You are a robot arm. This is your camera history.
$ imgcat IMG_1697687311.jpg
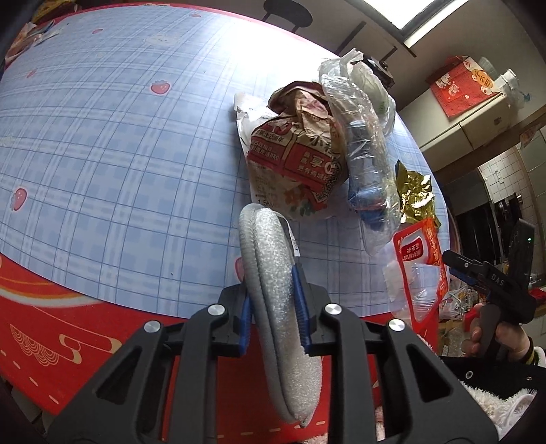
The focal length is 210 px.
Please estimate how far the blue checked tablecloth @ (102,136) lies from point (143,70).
12.3 centimeters
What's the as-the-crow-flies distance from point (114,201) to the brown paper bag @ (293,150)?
It's about 15.5 centimeters.
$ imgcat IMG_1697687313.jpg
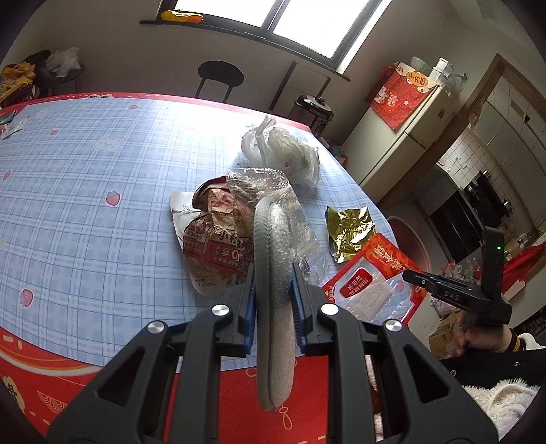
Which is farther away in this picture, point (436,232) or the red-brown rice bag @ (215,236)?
My answer is point (436,232).
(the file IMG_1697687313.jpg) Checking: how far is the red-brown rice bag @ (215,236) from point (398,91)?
181.5 centimeters
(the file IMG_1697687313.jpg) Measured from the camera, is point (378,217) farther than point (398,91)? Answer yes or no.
No.
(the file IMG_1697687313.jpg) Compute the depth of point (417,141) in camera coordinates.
The camera is 134.5 centimeters from point (417,141).
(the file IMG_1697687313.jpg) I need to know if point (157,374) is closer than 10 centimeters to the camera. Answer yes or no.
Yes.
